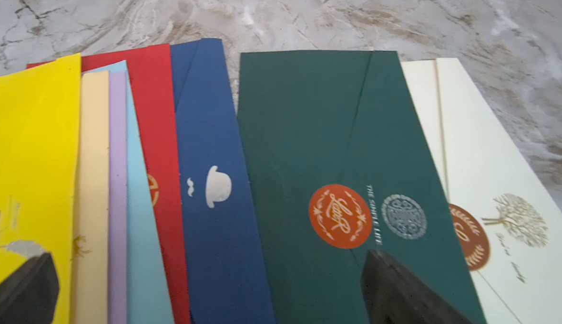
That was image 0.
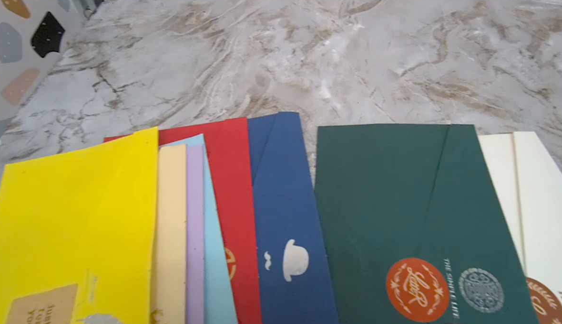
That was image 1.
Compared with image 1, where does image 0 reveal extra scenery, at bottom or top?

bottom

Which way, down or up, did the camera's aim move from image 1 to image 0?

down

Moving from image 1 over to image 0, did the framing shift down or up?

down

